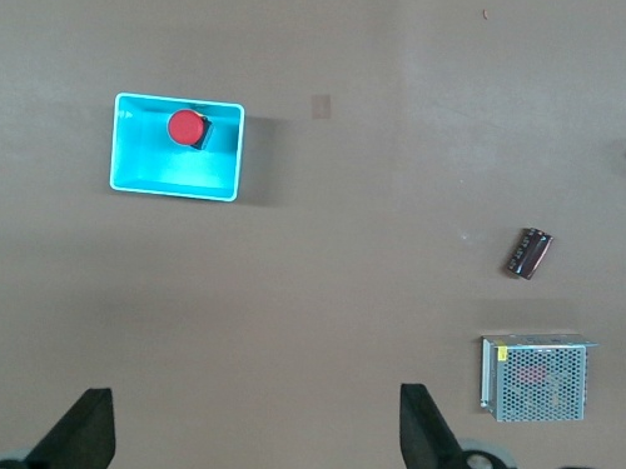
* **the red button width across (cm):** 4
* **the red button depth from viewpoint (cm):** 53
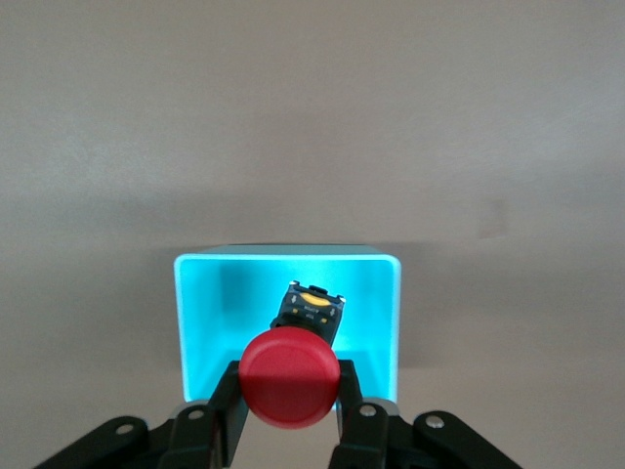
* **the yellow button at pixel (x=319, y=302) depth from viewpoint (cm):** 17
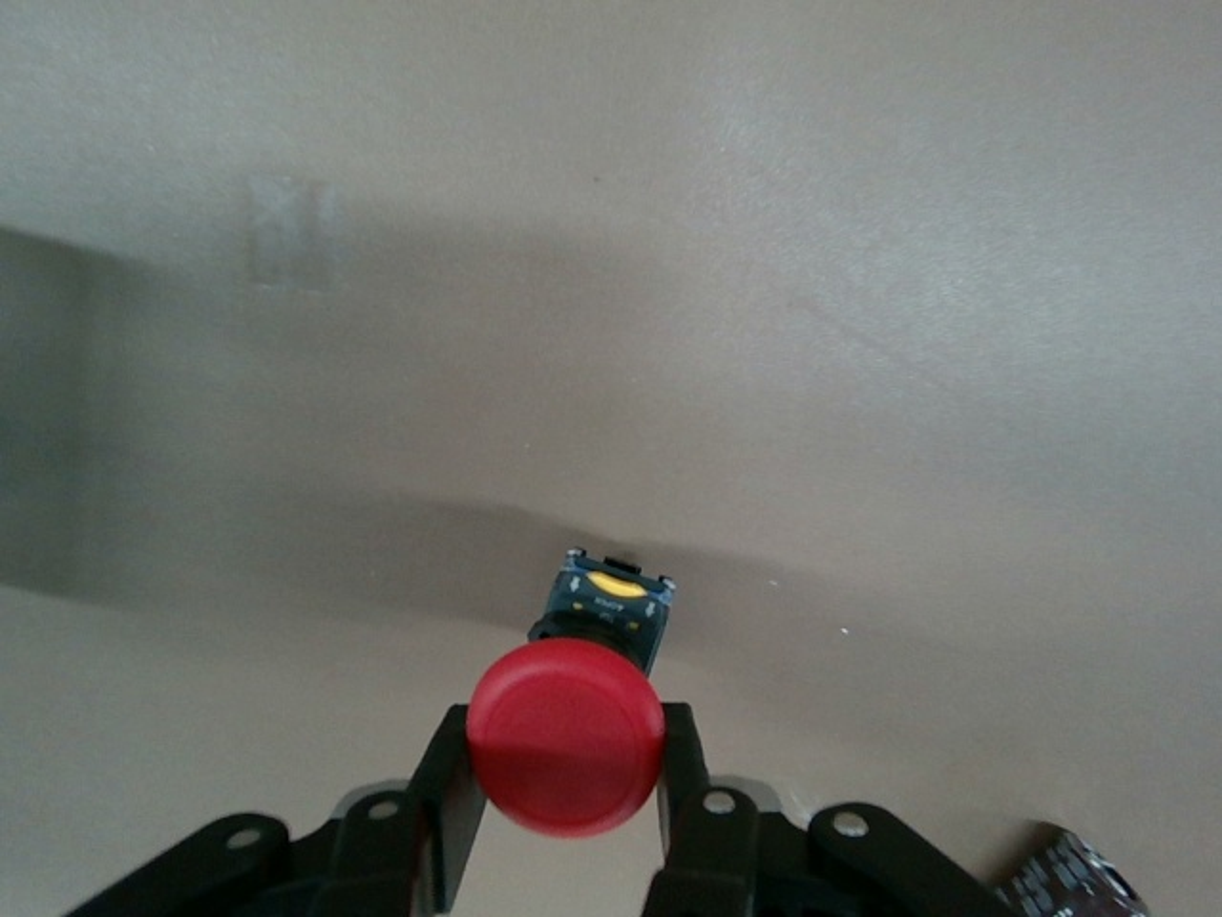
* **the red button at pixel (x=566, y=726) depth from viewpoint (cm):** 13
